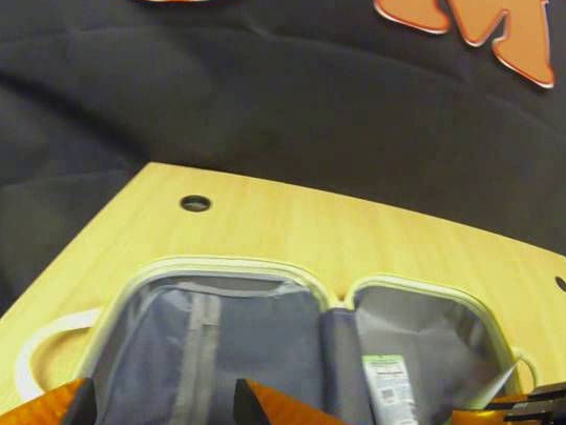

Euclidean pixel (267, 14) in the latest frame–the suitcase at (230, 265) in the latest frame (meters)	0.446
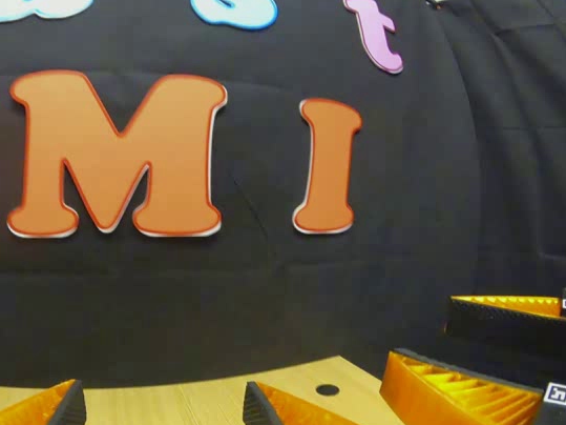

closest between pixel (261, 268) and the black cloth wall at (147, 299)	black cloth wall at (147, 299)
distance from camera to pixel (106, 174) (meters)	0.495
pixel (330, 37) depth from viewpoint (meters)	0.677
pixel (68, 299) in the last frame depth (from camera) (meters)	0.496
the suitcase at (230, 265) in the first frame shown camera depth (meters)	0.372
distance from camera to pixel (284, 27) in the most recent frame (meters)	0.621
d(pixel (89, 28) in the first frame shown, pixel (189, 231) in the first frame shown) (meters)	0.475
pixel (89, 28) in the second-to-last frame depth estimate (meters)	0.467
